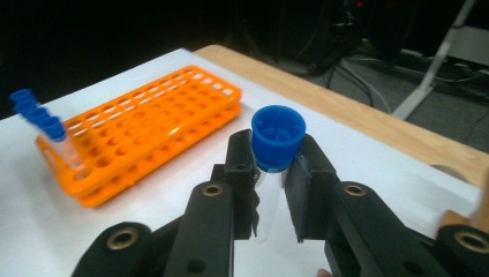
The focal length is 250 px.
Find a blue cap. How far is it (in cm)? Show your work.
Pixel: (51, 126)
Endpoints: (47, 135), (60, 122)
Apparent size = sqrt((60 - 47)^2 + (135 - 122)^2) = 18 px
True size: about 1.6 cm
Distance = focal length * true size / apparent size = 250 * 1.6 / 18 = 22.2 cm
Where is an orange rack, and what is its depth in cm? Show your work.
Pixel: (128, 135)
Endpoints: (55, 178), (225, 82)
Apparent size = sqrt((225 - 55)^2 + (178 - 82)^2) = 195 px
True size: about 24.0 cm
Distance = focal length * true size / apparent size = 250 * 24.0 / 195 = 30.8 cm
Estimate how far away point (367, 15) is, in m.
1.765
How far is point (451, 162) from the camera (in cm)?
33.8
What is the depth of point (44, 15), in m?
0.816
